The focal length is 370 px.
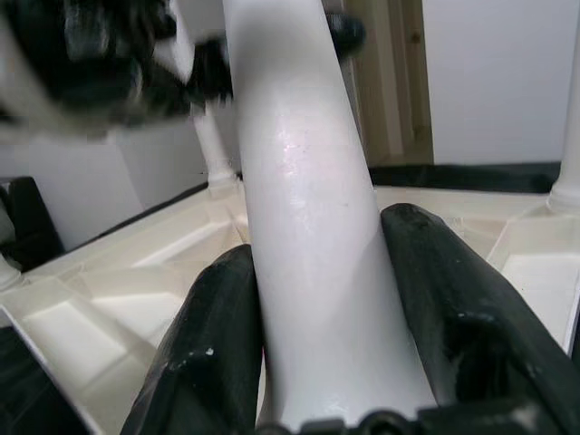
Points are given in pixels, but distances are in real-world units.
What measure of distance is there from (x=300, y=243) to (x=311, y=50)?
5.5cm

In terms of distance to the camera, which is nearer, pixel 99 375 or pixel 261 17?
pixel 261 17

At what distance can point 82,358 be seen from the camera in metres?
0.263

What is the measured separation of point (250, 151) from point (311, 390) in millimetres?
57

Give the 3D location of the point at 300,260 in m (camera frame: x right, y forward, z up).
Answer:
(0.002, 0.077, -0.010)

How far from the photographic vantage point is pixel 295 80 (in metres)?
0.094

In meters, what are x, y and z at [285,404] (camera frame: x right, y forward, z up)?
(-0.001, 0.072, -0.037)

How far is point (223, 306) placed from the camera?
0.217 feet

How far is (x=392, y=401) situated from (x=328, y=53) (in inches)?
3.49

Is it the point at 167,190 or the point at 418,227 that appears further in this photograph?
the point at 167,190

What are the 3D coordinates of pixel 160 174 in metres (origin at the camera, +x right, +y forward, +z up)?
(-0.299, 0.847, 0.091)

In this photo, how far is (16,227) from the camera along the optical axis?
2.399 ft

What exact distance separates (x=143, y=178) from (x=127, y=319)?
592mm

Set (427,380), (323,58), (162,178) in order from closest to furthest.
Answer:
(427,380) < (323,58) < (162,178)

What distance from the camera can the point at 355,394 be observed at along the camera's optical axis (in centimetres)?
6.8

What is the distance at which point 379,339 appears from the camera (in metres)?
0.073

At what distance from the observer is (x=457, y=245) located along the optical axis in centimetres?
7.1

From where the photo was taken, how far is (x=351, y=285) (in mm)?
75

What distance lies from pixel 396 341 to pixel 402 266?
0.049 feet

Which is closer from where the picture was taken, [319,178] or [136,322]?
[319,178]

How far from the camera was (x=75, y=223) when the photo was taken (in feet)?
2.773

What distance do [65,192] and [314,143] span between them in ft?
2.950

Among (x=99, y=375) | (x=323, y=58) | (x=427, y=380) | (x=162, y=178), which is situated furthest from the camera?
(x=162, y=178)
